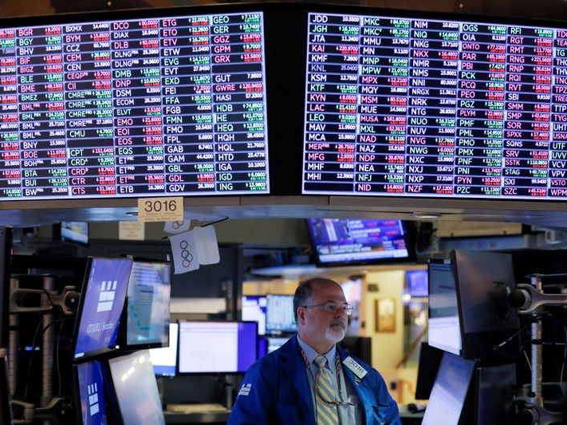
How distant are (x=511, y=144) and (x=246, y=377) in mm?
1519

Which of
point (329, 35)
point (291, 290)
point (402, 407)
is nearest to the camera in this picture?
point (329, 35)

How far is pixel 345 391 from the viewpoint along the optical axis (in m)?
3.38

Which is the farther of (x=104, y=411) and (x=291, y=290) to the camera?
(x=291, y=290)

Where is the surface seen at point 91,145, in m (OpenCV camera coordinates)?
(-0.81, -0.28, 3.24)

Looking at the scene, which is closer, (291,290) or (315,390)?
(315,390)

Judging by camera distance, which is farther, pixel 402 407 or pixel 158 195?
pixel 402 407

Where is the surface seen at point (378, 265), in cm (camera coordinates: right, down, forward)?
(86, 48, 694)

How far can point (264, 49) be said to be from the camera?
3.03 meters

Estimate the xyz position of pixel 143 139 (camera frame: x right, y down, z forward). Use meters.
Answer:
(-0.58, -0.30, 3.18)

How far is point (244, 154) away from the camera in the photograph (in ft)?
10.2

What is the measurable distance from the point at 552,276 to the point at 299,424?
120 centimetres

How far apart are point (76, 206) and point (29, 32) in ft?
2.50

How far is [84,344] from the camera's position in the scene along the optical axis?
3.05 metres

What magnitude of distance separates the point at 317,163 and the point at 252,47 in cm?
53

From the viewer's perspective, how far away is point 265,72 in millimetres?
3046

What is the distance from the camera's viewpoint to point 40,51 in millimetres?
3244

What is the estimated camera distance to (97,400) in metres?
3.21

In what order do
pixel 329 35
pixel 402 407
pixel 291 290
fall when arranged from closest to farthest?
pixel 329 35
pixel 402 407
pixel 291 290

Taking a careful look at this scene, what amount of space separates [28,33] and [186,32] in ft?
2.29

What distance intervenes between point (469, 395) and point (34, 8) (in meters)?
2.41

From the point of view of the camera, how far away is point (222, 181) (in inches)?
123

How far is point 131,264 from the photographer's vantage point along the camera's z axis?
3468 mm
